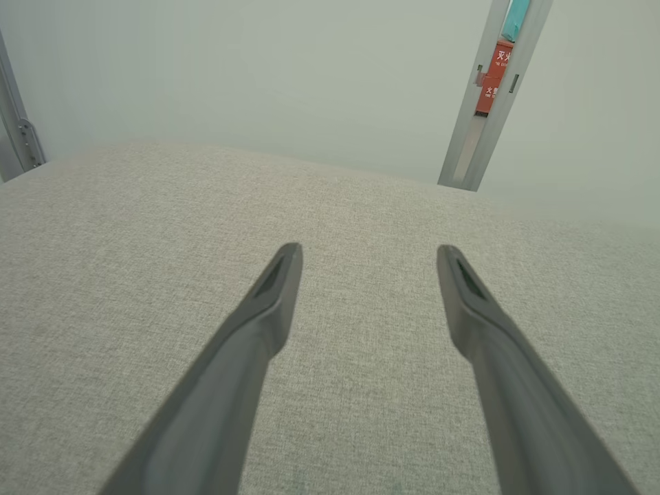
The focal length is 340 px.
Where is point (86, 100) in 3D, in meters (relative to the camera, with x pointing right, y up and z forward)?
(-0.537, 0.327, 0.758)

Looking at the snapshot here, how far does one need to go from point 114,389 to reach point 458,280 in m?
0.199

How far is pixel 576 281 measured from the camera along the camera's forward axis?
11.68 inches

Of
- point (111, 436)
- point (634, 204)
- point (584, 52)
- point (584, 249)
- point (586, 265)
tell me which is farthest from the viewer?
point (634, 204)

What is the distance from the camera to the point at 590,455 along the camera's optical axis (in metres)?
0.050

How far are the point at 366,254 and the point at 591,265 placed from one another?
23.9 centimetres

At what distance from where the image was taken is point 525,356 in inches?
2.56

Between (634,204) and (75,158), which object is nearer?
(75,158)

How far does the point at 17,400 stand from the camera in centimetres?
18.5

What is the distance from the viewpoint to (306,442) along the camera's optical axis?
0.180 m

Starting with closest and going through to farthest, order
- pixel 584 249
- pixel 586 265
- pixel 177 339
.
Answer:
pixel 177 339, pixel 586 265, pixel 584 249

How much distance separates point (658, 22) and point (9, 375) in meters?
0.967

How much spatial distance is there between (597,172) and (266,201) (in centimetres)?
75.7

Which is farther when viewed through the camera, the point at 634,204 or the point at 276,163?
the point at 634,204

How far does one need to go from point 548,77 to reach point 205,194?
26.22 inches

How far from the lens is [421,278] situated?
0.279 meters

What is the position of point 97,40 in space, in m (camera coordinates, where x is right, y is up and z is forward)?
(-0.470, 0.418, 0.682)

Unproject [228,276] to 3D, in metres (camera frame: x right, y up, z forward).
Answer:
(-0.076, -0.022, 0.261)

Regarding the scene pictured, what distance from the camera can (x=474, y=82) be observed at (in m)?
0.634

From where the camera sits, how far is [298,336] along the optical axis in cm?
22.7

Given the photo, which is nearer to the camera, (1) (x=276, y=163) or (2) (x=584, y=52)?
(1) (x=276, y=163)

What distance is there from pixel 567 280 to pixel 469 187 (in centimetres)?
50.8

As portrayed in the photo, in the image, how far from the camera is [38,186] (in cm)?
35.3
